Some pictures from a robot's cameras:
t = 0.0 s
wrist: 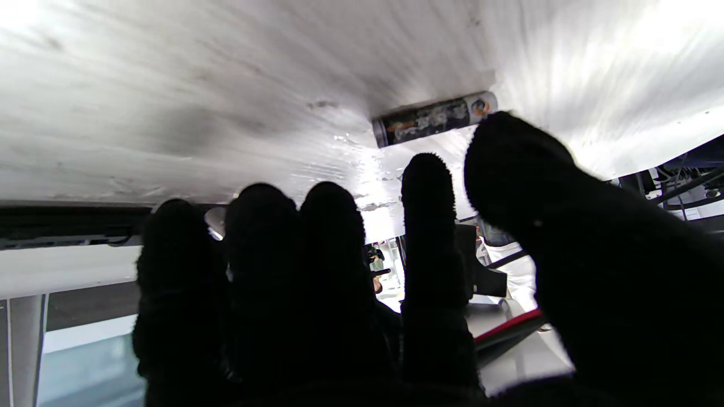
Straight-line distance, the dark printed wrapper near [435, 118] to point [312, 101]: 1.6 inches.
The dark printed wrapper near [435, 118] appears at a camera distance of 4.0 inches.
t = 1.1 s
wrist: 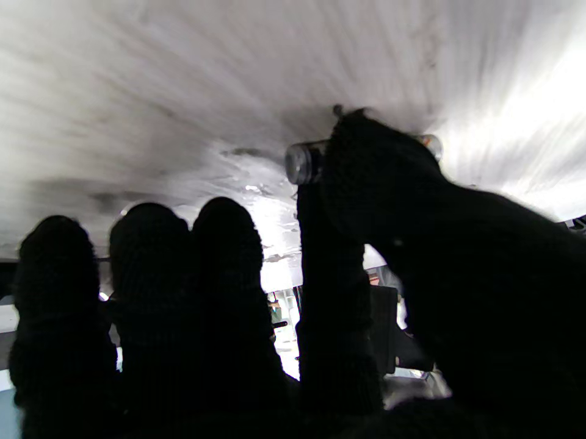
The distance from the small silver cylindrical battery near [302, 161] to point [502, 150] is 3.6 inches.
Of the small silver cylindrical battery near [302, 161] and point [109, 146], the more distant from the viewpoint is the small silver cylindrical battery near [302, 161].
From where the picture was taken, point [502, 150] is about 5.3 inches away.
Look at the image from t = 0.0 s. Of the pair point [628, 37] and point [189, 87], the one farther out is point [628, 37].
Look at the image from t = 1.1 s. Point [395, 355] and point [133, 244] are 5.2 inches apart.
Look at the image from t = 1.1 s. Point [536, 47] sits 2.8 inches from the camera.
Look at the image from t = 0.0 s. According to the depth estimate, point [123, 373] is 18.1 inches from the camera.
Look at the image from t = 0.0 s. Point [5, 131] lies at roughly 2.7 inches from the camera.
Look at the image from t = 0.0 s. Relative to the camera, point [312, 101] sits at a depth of 3.5 inches.
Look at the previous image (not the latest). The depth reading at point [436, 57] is 3.2 inches.
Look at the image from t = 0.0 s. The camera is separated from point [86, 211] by 4.9 inches.
